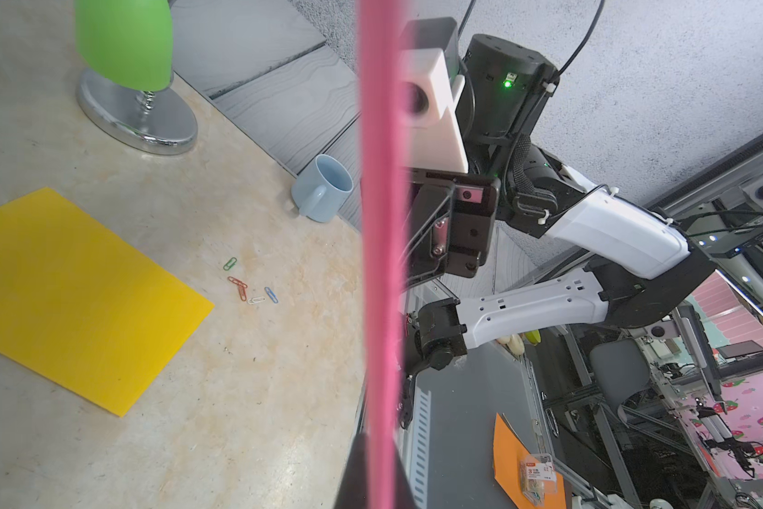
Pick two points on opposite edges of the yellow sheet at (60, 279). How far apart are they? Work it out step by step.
Physical size ≈ 15.3 cm
Endpoints: (17, 361), (93, 219)
Apparent size = √((93 − 17)² + (361 − 219)²) = 161 px
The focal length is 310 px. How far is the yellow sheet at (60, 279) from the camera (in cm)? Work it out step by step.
Distance = focal length × physical size / apparent size = 310 × 15.3 / 161 = 29.5 cm
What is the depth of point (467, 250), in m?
0.223
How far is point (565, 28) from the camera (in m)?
0.501
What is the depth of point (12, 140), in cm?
33.5
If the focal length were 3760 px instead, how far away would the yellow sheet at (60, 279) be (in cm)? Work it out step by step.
Distance = focal length × physical size / apparent size = 3760 × 15.3 / 161 = 357.3 cm
